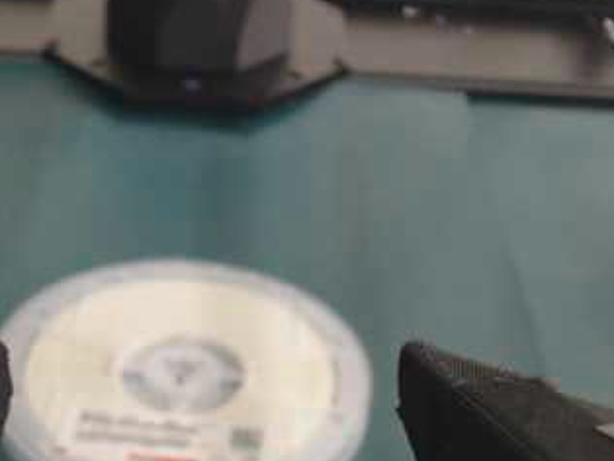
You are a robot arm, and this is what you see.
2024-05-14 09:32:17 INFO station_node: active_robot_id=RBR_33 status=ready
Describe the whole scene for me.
A round, cream-coloured reel with a pale rim and a printed label lies on a teal-green surface. Dark gripper fingers show at the lower left and right edges. A black object on an angular base stands at the back, beside a grey strip with dark edges.
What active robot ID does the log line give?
The log line gives the active robot ID as RBR_33.
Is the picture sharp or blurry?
The picture is blurry, with the printed text too soft to read.
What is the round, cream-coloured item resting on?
It is resting on a teal-green surface.
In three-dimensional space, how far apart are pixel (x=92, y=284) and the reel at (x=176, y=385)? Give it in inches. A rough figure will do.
3
